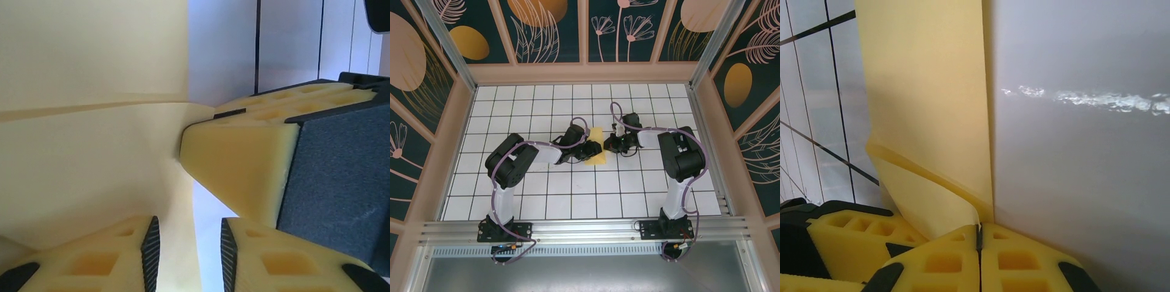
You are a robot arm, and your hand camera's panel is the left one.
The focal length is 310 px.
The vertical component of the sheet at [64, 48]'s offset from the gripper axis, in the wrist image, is 5.5 cm up.
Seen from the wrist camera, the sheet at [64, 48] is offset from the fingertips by 3.1 cm to the left.
